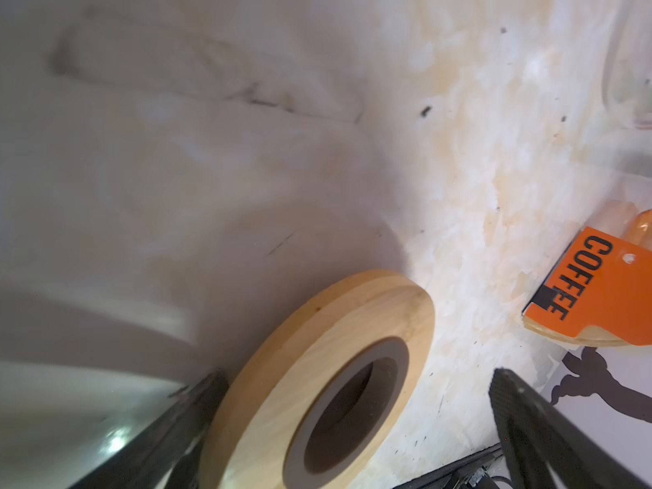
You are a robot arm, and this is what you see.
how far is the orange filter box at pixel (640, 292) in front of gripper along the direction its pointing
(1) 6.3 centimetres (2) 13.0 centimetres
2
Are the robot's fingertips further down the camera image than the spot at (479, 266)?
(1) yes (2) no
1
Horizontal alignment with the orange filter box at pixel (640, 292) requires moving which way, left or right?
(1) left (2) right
2
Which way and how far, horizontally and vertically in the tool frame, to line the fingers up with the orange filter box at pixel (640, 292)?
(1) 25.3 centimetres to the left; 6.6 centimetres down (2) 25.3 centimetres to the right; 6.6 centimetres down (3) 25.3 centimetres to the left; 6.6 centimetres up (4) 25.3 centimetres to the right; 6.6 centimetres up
2
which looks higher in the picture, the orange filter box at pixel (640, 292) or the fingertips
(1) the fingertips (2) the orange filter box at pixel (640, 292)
2
